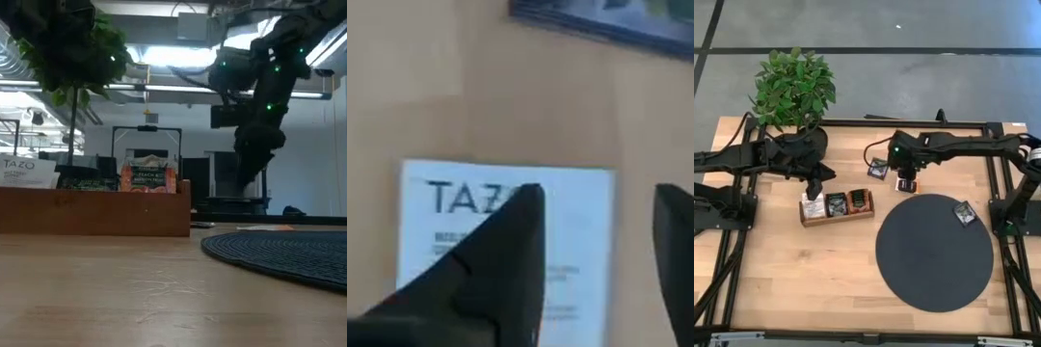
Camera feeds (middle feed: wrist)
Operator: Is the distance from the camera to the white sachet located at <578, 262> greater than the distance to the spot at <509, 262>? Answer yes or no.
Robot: Yes
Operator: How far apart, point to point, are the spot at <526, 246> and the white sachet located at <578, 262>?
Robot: I get 0.094 metres.
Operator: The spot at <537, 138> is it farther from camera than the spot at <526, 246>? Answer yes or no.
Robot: Yes
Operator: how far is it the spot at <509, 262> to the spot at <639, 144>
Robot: Roughly 0.108 metres in a straight line.
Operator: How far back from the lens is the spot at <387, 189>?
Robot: It's about 0.170 metres away.
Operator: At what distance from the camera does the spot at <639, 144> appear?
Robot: The spot at <639, 144> sits about 0.173 metres away.
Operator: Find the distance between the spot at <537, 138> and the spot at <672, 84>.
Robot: Close to 0.048 metres.
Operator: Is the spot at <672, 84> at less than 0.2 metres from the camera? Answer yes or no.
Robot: Yes
